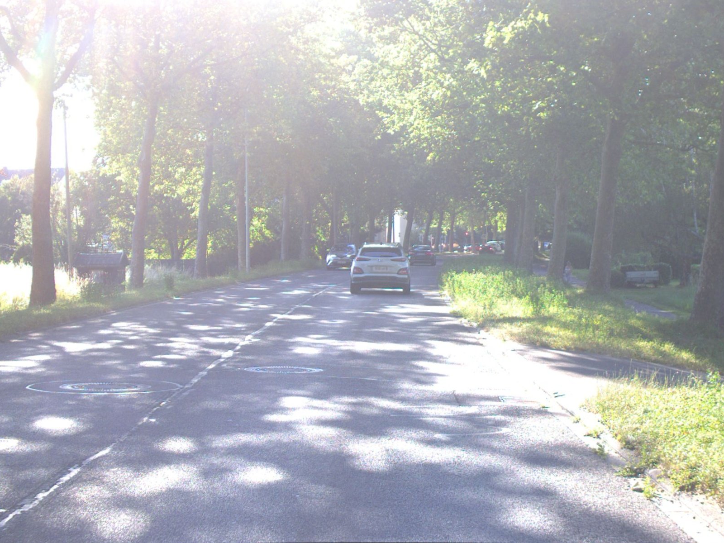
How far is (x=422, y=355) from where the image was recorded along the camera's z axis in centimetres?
2093

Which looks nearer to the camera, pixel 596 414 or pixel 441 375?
pixel 596 414

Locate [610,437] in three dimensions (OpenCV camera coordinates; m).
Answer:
(1.99, 1.32, 12.39)

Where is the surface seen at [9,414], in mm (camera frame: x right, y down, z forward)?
(-3128, 1260, 13778)

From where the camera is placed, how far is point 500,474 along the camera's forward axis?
411 inches

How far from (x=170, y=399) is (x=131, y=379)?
2.22 m

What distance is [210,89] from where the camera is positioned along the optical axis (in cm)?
5399

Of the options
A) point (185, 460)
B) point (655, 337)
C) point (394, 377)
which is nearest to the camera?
point (185, 460)

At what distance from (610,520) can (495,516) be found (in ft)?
2.13

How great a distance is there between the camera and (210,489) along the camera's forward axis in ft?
31.8

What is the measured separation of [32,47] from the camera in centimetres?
4030

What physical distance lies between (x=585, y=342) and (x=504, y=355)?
2.86m

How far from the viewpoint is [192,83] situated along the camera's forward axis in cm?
5253

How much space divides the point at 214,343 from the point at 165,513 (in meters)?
14.8

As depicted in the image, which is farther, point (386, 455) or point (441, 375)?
point (441, 375)

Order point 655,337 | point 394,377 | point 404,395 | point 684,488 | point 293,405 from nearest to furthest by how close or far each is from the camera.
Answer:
point 684,488, point 293,405, point 404,395, point 394,377, point 655,337

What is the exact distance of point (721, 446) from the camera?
10568 mm

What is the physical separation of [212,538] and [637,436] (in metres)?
4.52

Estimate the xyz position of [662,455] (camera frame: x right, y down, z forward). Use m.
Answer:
(2.07, 1.26, 10.68)

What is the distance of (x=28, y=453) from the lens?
11.2m

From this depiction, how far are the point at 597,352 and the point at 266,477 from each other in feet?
43.1

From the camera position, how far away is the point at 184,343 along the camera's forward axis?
2356 cm

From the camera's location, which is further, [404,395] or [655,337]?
[655,337]
